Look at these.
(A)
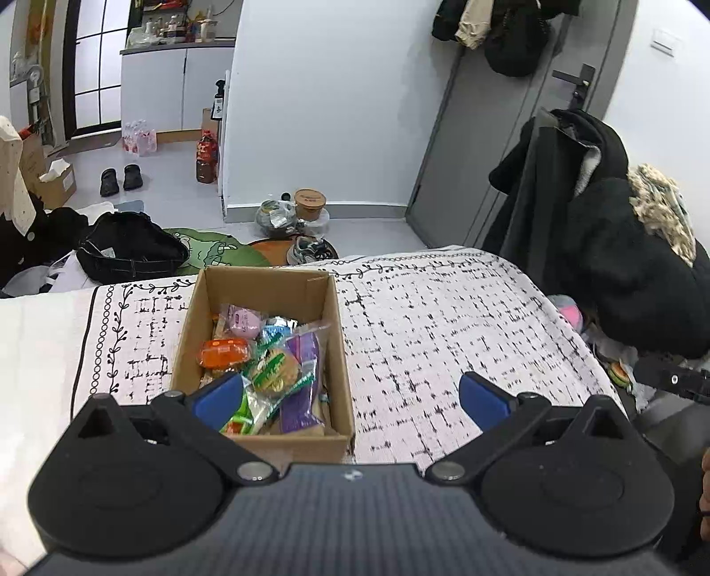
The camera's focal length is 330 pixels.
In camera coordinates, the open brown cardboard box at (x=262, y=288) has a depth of 385 mm.
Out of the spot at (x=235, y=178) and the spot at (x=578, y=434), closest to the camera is the spot at (x=578, y=434).
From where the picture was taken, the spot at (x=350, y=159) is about 1429 mm away.
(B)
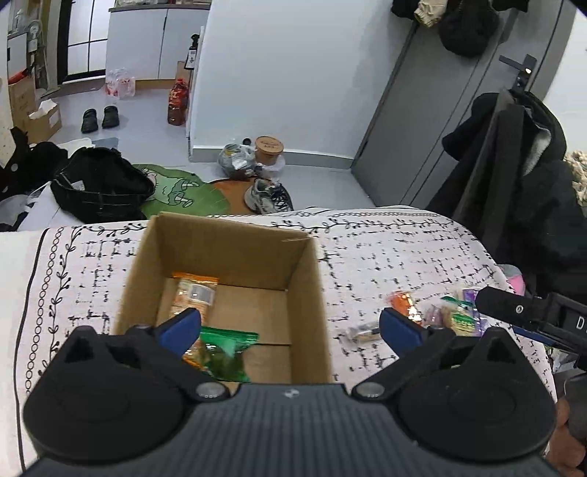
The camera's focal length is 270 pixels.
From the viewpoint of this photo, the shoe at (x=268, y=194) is 1033 mm away.
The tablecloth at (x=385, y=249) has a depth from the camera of 411 mm.
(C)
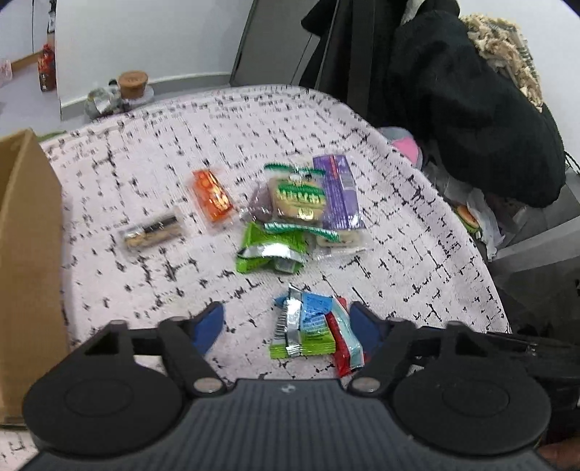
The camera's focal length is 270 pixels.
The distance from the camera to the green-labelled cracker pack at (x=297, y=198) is 235 mm.
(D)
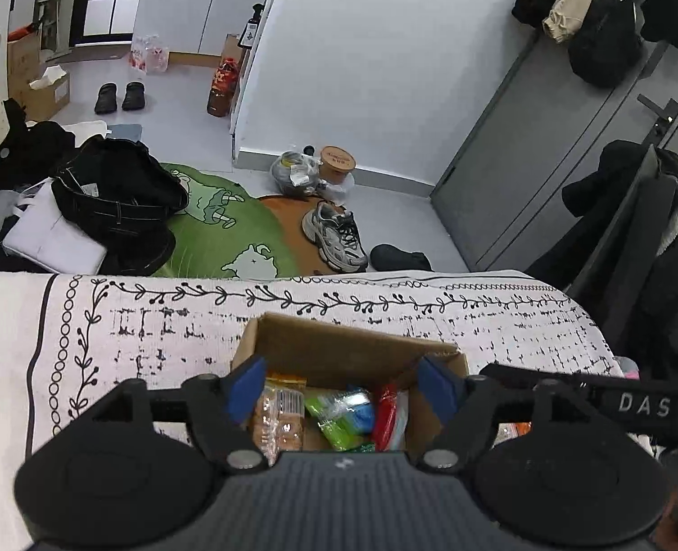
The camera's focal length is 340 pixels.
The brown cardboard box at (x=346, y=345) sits 230 mm from the camera.
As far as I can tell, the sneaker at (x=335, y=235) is 1008 mm from the camera.
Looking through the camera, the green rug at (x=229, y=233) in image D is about 974 mm away.
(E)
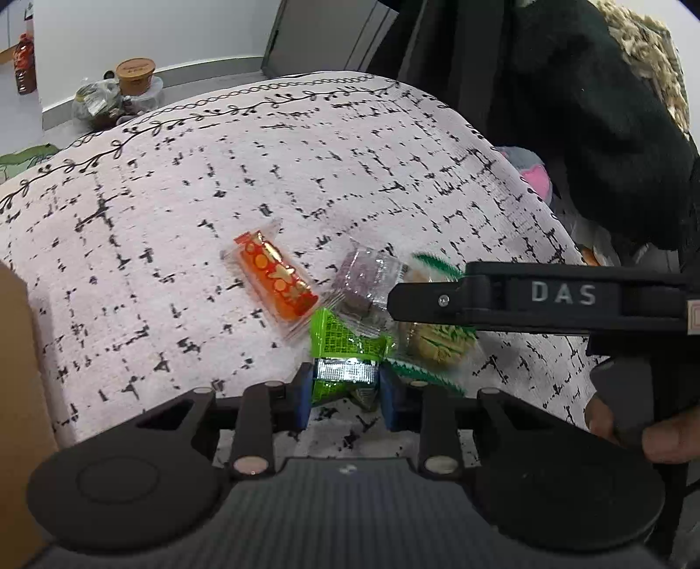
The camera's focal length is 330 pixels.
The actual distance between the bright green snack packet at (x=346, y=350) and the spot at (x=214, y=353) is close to 70 mm.
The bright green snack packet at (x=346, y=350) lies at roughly 152 mm from the camera.
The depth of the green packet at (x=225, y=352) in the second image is 223 mm.
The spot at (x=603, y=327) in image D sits 435 mm from the camera.
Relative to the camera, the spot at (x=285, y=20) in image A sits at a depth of 901 mm.
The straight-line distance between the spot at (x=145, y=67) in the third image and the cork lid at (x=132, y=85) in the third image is 205 mm.
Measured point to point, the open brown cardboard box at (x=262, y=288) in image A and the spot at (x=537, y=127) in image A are 617 mm apart.
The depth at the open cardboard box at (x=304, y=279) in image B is 260 mm.
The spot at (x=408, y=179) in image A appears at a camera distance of 1603 mm.
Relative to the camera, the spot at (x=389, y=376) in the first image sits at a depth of 413 mm.
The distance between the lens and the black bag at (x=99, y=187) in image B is 736 mm.
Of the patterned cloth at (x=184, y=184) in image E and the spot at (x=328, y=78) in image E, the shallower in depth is the patterned cloth at (x=184, y=184) in image E.
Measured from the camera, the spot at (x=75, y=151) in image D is 688 mm away.
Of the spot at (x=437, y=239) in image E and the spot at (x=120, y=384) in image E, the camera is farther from the spot at (x=437, y=239) in image E.
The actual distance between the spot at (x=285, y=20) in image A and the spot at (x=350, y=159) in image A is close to 710 mm.
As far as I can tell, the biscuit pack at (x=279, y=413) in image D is 232 mm from the camera.
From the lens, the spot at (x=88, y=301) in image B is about 244 mm away.
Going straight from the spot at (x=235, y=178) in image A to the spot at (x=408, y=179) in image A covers 856 mm.
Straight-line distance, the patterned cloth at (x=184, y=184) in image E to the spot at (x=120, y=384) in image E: 135 mm.
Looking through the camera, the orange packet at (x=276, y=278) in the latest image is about 177 mm away.
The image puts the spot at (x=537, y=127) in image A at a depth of 538 mm.
